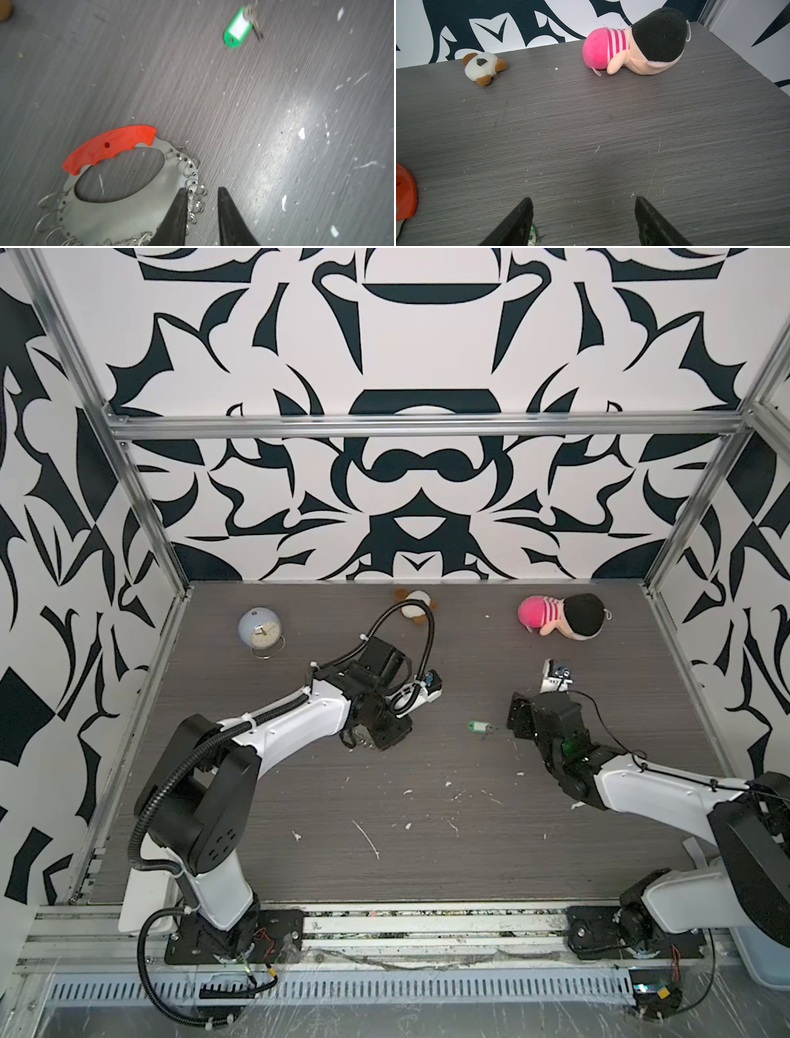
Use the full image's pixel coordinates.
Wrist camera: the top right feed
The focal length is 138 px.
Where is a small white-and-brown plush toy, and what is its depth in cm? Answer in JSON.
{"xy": [481, 68], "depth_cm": 30.2}
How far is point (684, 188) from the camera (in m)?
0.174
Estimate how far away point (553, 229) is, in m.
0.164
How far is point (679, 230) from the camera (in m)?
0.153
